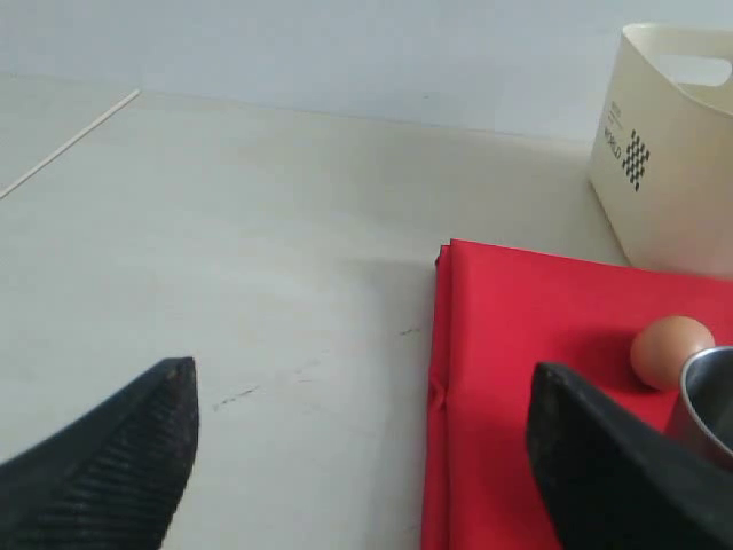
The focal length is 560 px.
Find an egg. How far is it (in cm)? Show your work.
Position in the image: (662, 346)
Endpoints: (642, 379), (693, 319)
Apparent size = √((693 − 642)² + (379 − 319)²) = 79 px
Physical size ≈ 4.6 cm
Distance from the camera = focal length × physical size ÷ apparent size = 560 × 4.6 ÷ 79 = 32.6 cm
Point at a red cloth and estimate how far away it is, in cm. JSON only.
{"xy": [512, 308], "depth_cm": 36.3}
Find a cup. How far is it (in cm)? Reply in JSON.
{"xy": [714, 409], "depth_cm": 25.9}
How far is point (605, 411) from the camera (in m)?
0.10
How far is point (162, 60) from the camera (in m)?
0.69
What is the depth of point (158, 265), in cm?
43.2
